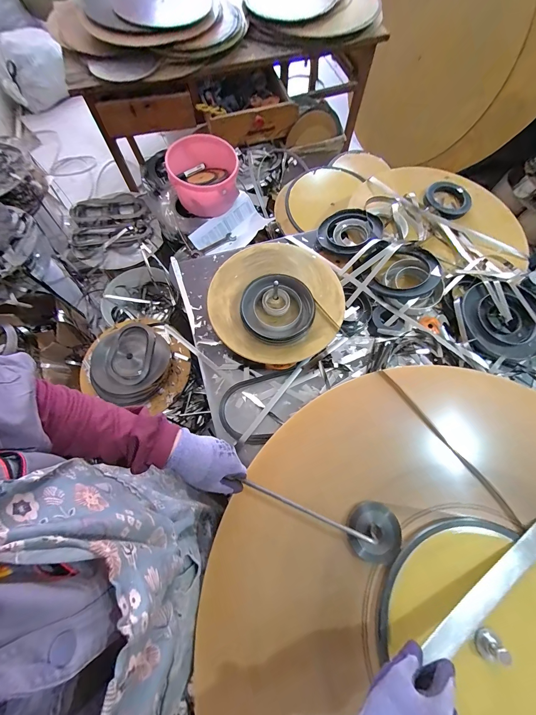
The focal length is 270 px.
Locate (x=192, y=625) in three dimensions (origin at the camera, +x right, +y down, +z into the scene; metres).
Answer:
(-0.108, 0.384, 0.393)

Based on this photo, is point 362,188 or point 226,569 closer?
point 226,569

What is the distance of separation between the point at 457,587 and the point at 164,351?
87.7cm

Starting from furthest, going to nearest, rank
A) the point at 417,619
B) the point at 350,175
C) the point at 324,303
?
the point at 350,175
the point at 324,303
the point at 417,619

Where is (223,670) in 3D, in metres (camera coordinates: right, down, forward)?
(-0.062, 0.438, 0.384)

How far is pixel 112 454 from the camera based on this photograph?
0.343m

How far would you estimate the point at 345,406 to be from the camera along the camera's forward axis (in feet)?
1.672

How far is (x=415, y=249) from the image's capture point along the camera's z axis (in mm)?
662

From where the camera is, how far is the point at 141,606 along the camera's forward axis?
0.188 m

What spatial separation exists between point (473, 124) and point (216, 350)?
6.207ft

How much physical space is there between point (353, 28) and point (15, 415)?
5.167ft

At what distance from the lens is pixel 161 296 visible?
1.107 m

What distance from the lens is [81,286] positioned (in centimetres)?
135.6

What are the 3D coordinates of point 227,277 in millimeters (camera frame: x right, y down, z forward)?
(-90, -177, 607)

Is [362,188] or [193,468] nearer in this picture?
[193,468]

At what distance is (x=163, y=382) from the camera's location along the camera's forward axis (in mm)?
883

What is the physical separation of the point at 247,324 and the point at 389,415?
32.3cm

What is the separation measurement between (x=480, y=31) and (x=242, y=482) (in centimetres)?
225.1

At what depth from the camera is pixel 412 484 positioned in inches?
18.37

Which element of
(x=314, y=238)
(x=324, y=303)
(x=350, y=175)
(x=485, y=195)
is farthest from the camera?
(x=350, y=175)

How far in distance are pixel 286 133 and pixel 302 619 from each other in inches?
55.77

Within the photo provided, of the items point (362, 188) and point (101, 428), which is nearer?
point (101, 428)

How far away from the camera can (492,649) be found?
38.3 centimetres
